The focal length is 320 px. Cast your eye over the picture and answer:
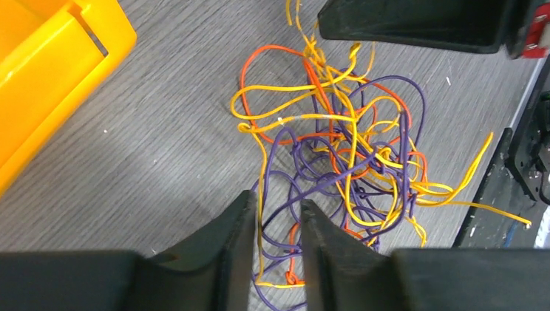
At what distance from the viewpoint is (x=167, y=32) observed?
17.1cm

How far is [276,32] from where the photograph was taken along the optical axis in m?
0.205

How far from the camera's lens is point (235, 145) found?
0.184 m

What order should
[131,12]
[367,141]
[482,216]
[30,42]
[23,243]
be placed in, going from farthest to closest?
[482,216]
[367,141]
[131,12]
[23,243]
[30,42]

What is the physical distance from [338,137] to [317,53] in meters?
0.057

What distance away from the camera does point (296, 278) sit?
19.3 cm

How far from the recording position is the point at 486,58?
1.081ft

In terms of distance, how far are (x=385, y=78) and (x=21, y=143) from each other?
0.226 m

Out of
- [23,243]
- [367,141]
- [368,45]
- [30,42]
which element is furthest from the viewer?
[368,45]

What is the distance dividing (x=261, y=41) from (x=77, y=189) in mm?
129

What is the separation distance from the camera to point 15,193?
0.440 feet

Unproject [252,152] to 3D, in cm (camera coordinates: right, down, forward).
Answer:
(-1.3, -0.2, 18.9)

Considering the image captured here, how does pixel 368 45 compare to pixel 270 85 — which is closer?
pixel 270 85

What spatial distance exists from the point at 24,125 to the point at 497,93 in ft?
1.301

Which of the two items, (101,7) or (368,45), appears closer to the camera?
(101,7)

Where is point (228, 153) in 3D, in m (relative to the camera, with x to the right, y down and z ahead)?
(-0.026, -0.001, 0.181)

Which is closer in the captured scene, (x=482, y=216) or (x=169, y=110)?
(x=169, y=110)

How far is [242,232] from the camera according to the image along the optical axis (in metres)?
0.100

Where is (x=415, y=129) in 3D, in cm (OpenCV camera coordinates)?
(11.7, -2.1, 26.3)

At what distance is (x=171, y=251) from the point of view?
0.266 ft

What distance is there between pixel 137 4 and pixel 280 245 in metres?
0.150

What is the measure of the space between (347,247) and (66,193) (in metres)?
0.127

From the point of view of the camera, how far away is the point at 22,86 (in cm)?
10.5
